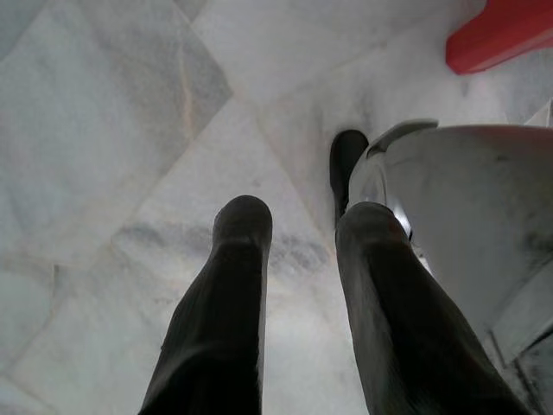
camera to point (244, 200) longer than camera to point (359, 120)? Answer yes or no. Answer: No
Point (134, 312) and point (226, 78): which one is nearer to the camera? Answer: Point (226, 78)
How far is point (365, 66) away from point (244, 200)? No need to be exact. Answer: Approx. 539 millimeters
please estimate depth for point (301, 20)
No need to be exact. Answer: Approx. 561 millimeters
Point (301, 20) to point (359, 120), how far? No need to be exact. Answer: Approx. 185 millimeters
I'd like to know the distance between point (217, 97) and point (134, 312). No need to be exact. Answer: Approx. 466 millimeters
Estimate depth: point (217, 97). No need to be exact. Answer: Approx. 597 millimeters
